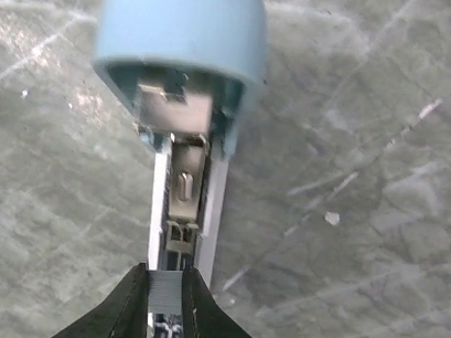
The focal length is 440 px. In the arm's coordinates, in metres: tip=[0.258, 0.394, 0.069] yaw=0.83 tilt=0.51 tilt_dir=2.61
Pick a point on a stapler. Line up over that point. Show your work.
Stapler: pixel (181, 37)
Where the gripper would land: (173, 248)
Offset right in the picture: about 0.014 m
Offset up in the picture: about 0.074 m
Picture right, in the arm's axes = (cos(yaw), sin(yaw)) = (cos(0.83), sin(0.83)) = (0.675, 0.738)
Picture up, in the arm's axes = (-sin(yaw), cos(yaw)) = (-0.738, 0.675)
Move = offset right * picture right + offset up * picture up = 0.014 * (0.675, 0.738) + 0.074 * (-0.738, 0.675) = (-0.045, 0.060) m
Target = tip + move = (0.258, 0.394) + (-0.045, 0.060) = (0.213, 0.454) m
Length of the move = sqrt((-0.045)^2 + 0.060^2) = 0.075 m
Already lined up (within 0.02 m)? 0.075 >= 0.02, so no
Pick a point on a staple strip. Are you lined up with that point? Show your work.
Staple strip: pixel (164, 287)
Where the gripper would land: (173, 248)
Offset right in the picture: about 0.000 m
Offset up in the picture: about -0.008 m
Picture right, in the arm's axes = (cos(yaw), sin(yaw)) = (cos(0.83), sin(0.83)) = (0.675, 0.738)
Picture up, in the arm's axes = (-sin(yaw), cos(yaw)) = (-0.738, 0.675)
Move = offset right * picture right + offset up * picture up = 0.000 * (0.675, 0.738) + (-0.008) * (-0.738, 0.675) = (0.006, -0.005) m
Target = tip + move = (0.258, 0.394) + (0.006, -0.005) = (0.264, 0.389) m
Length of the move = sqrt(0.006^2 + (-0.005)^2) = 0.008 m
Lined up (within 0.02 m)? 0.008 < 0.02, so yes
